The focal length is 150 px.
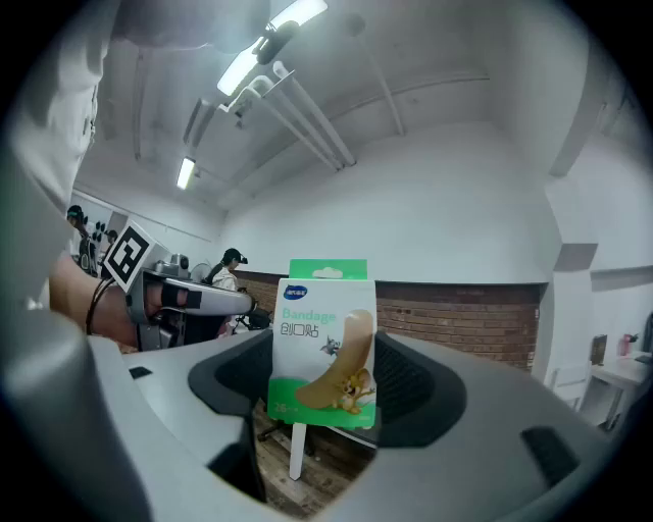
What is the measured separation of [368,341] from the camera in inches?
3.46

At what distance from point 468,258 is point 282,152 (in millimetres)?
2631

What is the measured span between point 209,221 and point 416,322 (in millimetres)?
5012

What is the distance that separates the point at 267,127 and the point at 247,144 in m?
0.487

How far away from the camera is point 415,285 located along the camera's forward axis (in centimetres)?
115.2

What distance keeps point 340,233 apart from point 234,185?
2869 mm

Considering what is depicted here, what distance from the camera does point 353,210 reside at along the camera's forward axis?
5.056 feet

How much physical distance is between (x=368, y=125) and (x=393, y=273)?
1751 mm

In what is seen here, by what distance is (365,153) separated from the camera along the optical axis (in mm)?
1670

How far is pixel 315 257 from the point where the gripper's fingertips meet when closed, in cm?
156.2

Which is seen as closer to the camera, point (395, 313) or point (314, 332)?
point (314, 332)

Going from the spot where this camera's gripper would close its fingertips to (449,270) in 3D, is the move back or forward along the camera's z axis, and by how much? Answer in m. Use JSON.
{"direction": "forward", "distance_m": 0.820}

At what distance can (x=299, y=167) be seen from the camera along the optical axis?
232.4 cm

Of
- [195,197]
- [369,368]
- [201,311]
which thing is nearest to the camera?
[369,368]

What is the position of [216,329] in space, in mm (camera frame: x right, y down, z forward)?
(-145, 93, 164)

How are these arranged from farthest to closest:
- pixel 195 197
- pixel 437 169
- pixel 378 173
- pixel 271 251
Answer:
pixel 195 197
pixel 271 251
pixel 378 173
pixel 437 169

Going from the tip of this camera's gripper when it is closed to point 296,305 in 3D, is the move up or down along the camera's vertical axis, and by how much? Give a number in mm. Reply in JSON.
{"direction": "up", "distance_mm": 23}

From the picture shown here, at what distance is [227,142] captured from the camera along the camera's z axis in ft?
5.278

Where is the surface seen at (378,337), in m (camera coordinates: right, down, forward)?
(0.030, 0.048, 0.084)

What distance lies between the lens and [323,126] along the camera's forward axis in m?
1.303

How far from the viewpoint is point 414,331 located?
105.6 centimetres

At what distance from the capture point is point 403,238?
1.184 m

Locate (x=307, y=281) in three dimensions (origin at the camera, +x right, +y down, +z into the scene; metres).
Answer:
(-0.014, 0.016, 0.103)

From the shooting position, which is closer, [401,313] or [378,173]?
[401,313]

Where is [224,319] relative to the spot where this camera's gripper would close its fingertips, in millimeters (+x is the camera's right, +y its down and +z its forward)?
(-126, 26, 63)

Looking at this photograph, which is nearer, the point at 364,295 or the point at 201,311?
the point at 364,295

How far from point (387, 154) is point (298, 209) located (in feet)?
4.373
